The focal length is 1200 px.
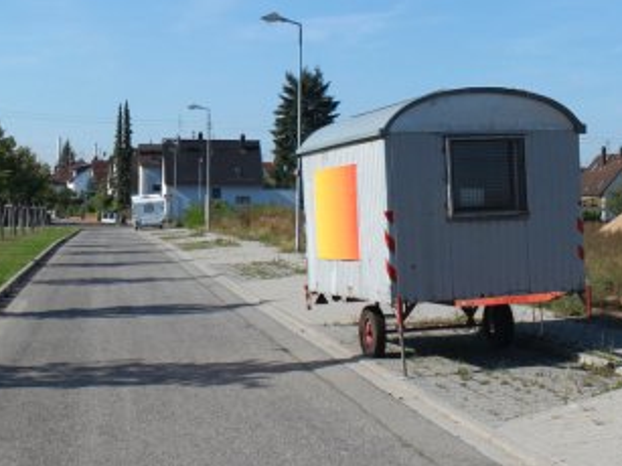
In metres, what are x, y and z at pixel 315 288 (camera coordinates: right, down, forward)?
(0.06, 0.73, 15.93)

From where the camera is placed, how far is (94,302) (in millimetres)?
22385

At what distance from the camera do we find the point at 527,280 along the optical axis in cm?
1316

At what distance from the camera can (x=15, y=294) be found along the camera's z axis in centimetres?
2458

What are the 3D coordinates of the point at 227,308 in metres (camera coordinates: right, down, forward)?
(-1.44, 1.32, 21.15)

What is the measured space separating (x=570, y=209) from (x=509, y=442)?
517cm

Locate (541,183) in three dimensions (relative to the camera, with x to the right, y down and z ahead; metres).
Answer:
(2.58, -0.55, 13.27)

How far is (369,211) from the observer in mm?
13453

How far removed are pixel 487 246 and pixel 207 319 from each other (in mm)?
7124

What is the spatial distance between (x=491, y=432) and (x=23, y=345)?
8.07 meters

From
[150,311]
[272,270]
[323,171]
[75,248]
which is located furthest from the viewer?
[75,248]

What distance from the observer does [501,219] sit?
517 inches

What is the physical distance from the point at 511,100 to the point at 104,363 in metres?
5.41

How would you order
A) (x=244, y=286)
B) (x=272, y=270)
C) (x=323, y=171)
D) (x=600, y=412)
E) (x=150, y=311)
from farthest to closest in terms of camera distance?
(x=272, y=270) > (x=244, y=286) > (x=150, y=311) > (x=323, y=171) > (x=600, y=412)

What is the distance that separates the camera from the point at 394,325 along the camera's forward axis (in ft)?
54.7

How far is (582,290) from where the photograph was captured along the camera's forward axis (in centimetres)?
1335

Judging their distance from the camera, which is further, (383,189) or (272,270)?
(272,270)

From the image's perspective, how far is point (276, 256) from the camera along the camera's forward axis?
39.7 m

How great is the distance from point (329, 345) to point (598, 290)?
6574 mm

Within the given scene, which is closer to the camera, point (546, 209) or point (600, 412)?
point (600, 412)

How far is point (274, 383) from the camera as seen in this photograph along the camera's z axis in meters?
12.0

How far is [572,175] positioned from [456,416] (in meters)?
4.47
